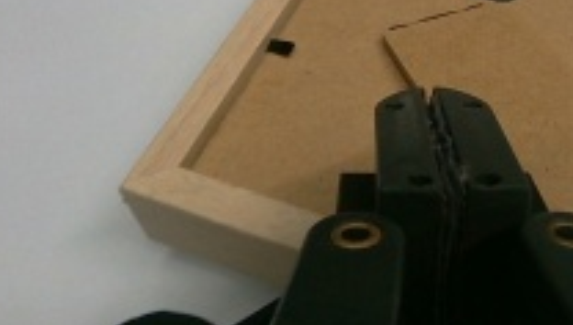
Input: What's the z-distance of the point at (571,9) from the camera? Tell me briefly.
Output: It's 15.5 cm away.
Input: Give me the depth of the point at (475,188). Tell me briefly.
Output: 7.2 cm.
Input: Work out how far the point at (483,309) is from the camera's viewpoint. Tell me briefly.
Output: 7.7 cm.
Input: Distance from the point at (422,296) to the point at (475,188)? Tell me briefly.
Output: That's roughly 1.6 cm.
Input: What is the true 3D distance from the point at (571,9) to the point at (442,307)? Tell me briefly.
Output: Around 11.5 cm, point to point.
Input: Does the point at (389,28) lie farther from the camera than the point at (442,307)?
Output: Yes
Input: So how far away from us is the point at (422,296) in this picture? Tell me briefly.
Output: The point at (422,296) sits about 7.7 cm away.
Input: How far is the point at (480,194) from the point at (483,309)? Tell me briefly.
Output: About 1.7 cm apart.
